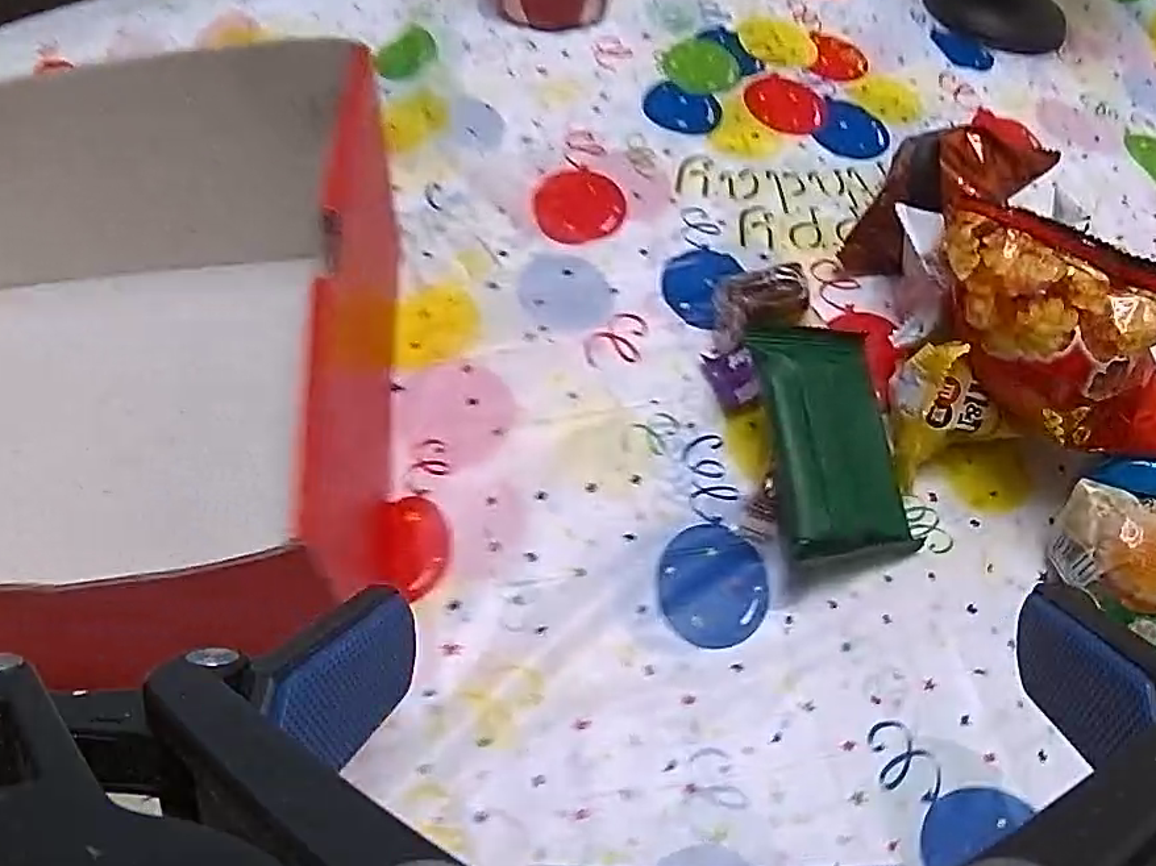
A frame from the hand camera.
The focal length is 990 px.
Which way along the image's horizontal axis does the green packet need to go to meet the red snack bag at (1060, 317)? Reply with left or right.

right

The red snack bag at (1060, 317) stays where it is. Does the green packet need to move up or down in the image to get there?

up

